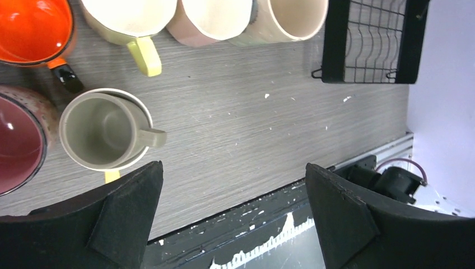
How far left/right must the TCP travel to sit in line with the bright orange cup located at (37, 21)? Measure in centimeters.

Close to 21.4 cm left.

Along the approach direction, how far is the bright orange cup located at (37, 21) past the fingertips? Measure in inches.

7.1 in.

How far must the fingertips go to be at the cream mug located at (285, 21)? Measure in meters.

0.269 m.

